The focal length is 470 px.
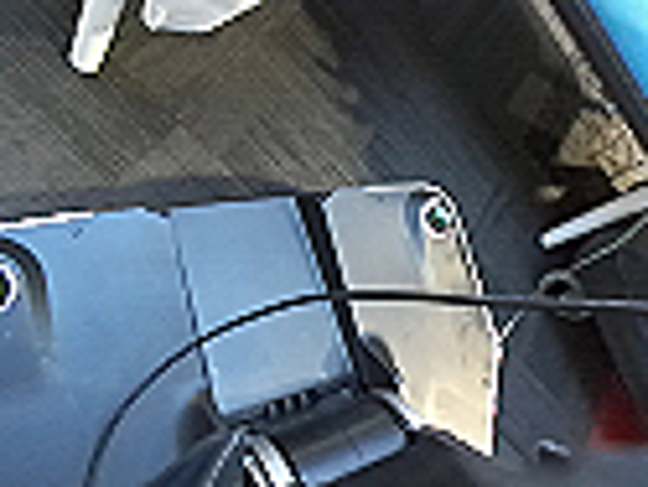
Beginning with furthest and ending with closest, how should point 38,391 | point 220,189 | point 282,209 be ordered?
point 220,189 → point 282,209 → point 38,391

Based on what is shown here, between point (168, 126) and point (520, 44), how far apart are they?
1057 mm

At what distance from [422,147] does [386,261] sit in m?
0.53

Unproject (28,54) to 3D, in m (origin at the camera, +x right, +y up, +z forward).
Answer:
(-0.418, 0.268, 0.640)

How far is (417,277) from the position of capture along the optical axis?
62.5 cm

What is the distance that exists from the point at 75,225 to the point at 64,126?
0.997 feet

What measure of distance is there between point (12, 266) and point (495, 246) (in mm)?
1028

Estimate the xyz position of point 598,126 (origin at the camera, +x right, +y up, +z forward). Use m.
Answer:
(0.862, 0.366, 1.513)

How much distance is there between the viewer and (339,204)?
0.59 meters

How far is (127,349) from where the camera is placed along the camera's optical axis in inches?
16.62

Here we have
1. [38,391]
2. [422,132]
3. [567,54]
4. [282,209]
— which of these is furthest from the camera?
[567,54]

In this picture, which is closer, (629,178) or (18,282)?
(18,282)

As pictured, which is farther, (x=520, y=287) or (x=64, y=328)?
(x=520, y=287)

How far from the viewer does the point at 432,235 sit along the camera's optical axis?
2.145ft

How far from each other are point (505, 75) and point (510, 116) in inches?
4.51

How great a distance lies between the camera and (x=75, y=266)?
1.371 ft

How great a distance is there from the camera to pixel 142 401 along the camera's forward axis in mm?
418

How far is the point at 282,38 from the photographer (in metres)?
0.89

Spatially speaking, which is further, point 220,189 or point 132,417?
point 220,189

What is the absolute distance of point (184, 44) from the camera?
77.5 centimetres

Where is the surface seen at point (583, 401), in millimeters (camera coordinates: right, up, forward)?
(695, -426, 1269)

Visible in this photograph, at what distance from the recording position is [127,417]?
0.41 meters

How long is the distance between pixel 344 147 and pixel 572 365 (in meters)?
0.87
